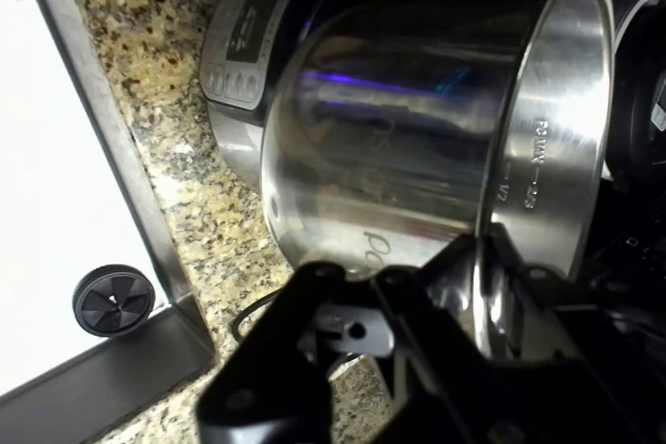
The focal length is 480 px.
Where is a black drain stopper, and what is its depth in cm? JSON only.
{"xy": [114, 299], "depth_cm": 55.6}
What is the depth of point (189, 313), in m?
0.565
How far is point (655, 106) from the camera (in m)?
0.551
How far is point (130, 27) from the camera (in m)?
0.378
